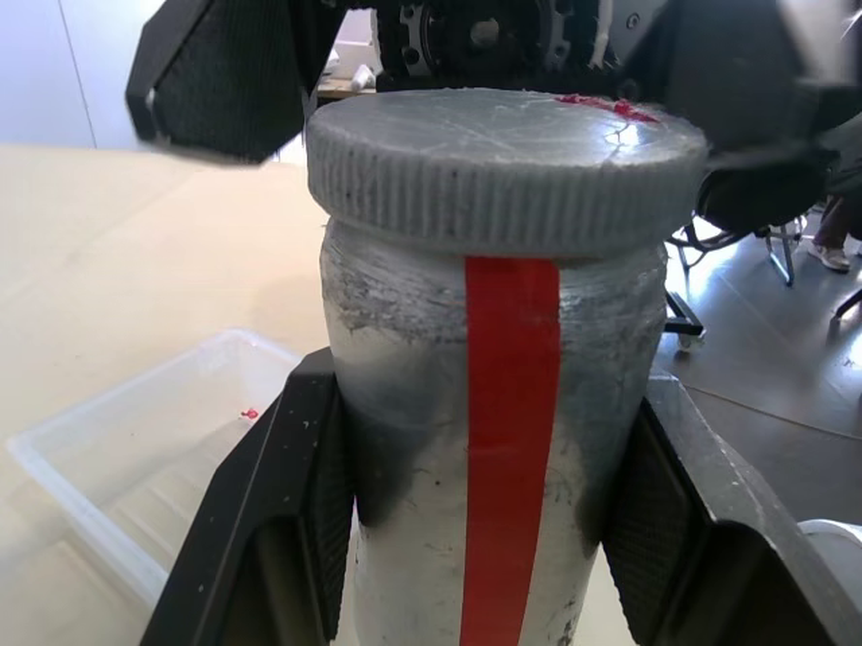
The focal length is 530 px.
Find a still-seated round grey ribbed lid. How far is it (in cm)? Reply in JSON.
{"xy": [513, 168], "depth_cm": 5.2}
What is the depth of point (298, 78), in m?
0.096
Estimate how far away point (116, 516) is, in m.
0.198
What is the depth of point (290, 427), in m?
0.069
